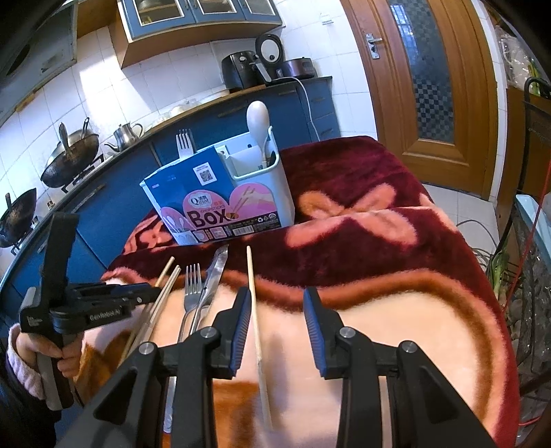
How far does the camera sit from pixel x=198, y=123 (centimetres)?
Seen from the camera, pixel x=198, y=123 lies at a depth of 67.7 centimetres.
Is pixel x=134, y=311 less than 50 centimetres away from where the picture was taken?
yes
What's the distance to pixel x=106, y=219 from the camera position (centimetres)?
In camera coordinates, pixel x=106, y=219 has a depth of 53.2 centimetres.
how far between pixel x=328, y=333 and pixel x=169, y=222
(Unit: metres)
The Euclidean distance from pixel x=328, y=333 to pixel x=169, y=222 measures 0.265 metres.
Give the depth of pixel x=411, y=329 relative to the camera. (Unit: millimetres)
In camera coordinates, pixel x=411, y=329 has a depth of 117 millimetres.
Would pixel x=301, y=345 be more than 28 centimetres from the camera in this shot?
no
